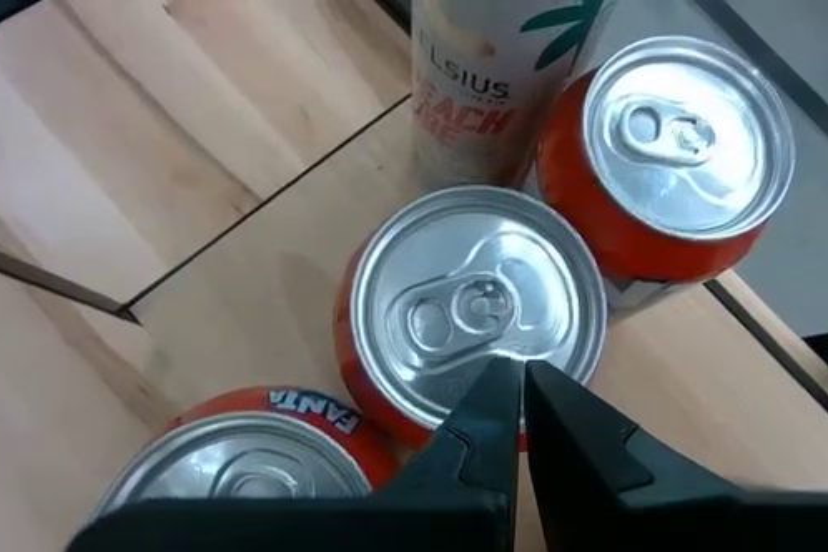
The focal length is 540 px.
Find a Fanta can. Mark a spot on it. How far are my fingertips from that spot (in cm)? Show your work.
Where the fingertips would meet: at (534, 387), depth: about 10.9 cm
Fanta can: at (245, 453), depth: about 10.3 cm
Forward = object depth - fingertip depth = 10.3 - 10.9 = -0.6 cm
Right of the fingertips: about -5.6 cm
Down from the fingertips: about 1.2 cm
Distance = sqrt(forward^2 + right^2 + down^2) = sqrt((-0.6)^2 + (-5.6)^2 + 1.2^2) = 5.8 cm
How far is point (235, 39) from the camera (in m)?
0.302
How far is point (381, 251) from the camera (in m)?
0.115
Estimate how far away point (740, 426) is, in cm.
24.1
